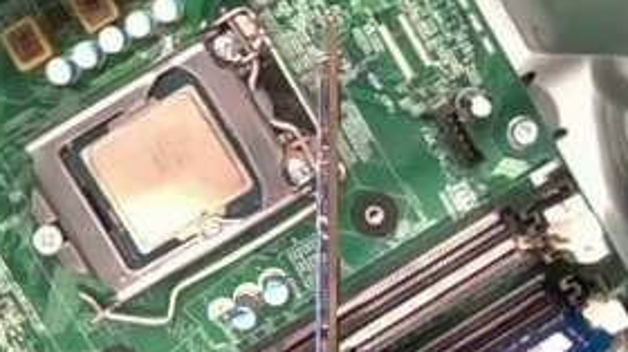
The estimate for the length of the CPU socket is 6.7cm.
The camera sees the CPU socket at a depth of 21.8cm.
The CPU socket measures 4.6cm across.
